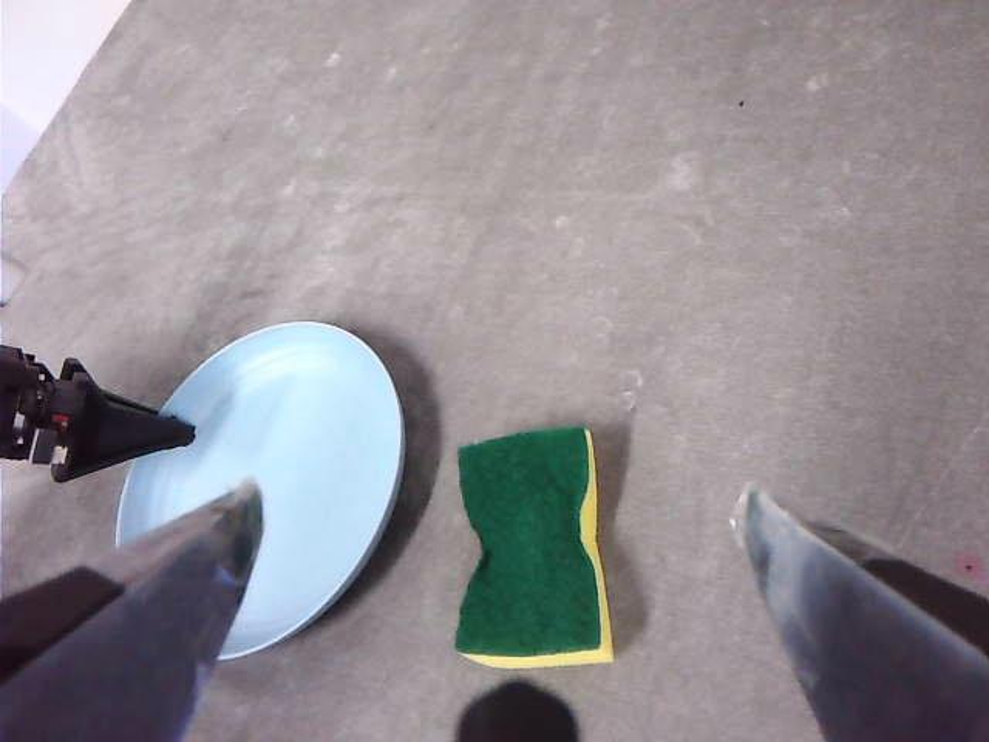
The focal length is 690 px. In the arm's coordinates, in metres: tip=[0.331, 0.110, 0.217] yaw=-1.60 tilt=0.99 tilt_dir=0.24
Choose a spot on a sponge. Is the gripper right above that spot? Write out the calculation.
Sponge: at (533, 609)
Spot straight below the gripper: (684, 677)
Offset right in the picture ≈ -0.055 m
Offset up in the picture ≈ 0.023 m
Picture right, in the arm's axes = (cos(yaw), sin(yaw)) = (cos(-1.60), sin(-1.60)) = (-0.029, -1.000)
Picture up, in the arm's axes = (-sin(yaw), cos(yaw)) = (1.000, -0.029)
Move = offset right × picture right + offset up × picture up = -0.055 × (-0.029, -1.000) + 0.023 × (1.000, -0.029) = (0.025, 0.054) m
New position = tip + move = (0.331, 0.110) + (0.025, 0.054) = (0.356, 0.164) m
Length of the move = √(0.025² + 0.054²) = 0.060 m
Lined up (within 0.02 m)? 0.060 ≥ 0.02, so no
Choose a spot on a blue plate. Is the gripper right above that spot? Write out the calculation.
Blue plate: at (294, 410)
Spot straight below the gripper: (684, 677)
Offset right in the picture ≈ -0.222 m
Offset up in the picture ≈ 0.167 m
Picture right, in the arm's axes = (cos(yaw), sin(yaw)) = (cos(-1.60), sin(-1.60)) = (-0.029, -1.000)
Picture up, in the arm's axes = (-sin(yaw), cos(yaw)) = (1.000, -0.029)
Move = offset right × picture right + offset up × picture up = -0.222 × (-0.029, -1.000) + 0.167 × (1.000, -0.029) = (0.173, 0.217) m
New position = tip + move = (0.331, 0.110) + (0.173, 0.217) = (0.504, 0.327) m
Length of the move = √(0.173² + 0.217²) = 0.278 m
Lined up (within 0.02 m)? 0.278 ≥ 0.02, so no
